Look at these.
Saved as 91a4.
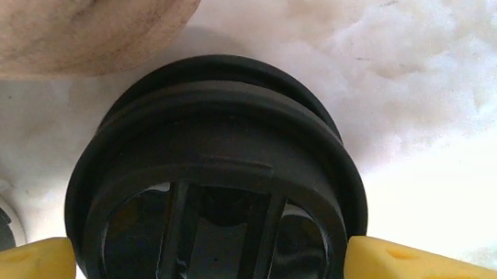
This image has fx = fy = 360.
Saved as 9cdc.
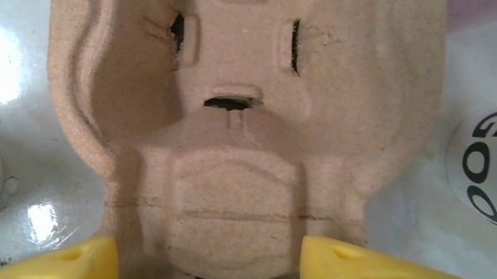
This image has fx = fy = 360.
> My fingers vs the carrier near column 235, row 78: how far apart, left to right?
1.0 cm right
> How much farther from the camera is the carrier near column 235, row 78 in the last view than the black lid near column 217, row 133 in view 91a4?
4.7 cm
